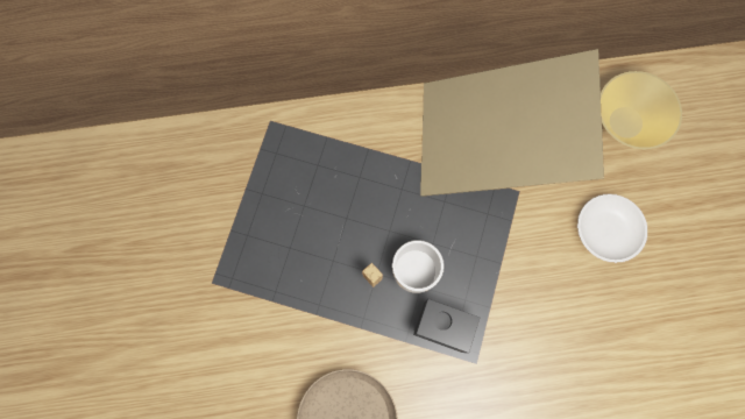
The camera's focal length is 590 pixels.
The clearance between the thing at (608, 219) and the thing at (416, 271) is 18.4 centimeters.
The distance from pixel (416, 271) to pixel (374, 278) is 7.2 centimeters.
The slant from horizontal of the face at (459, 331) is 0°.
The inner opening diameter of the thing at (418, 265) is 5.6 centimeters.
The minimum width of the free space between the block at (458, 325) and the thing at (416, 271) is 1.1 centimeters.
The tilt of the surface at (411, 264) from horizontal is 0°.
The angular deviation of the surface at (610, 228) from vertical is 90°.
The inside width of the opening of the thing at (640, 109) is 10.3 centimeters.
